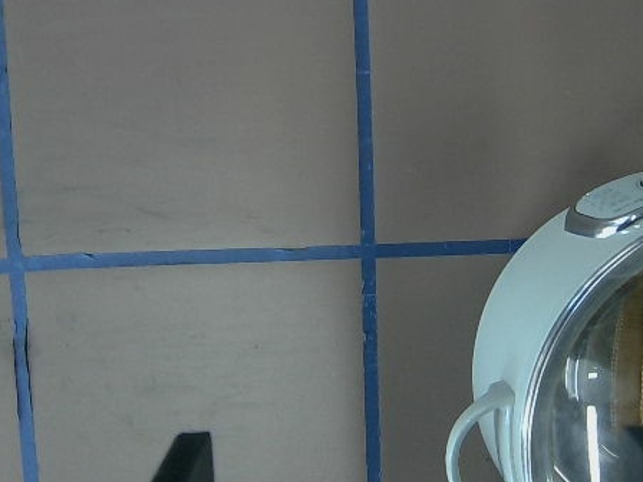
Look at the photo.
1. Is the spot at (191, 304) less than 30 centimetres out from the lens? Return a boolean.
false
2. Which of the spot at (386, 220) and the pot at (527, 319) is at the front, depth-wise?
pot at (527, 319)
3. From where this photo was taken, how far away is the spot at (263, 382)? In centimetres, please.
47.1
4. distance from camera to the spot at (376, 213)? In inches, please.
17.8
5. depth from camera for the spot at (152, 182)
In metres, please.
0.455
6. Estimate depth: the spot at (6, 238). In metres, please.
0.464
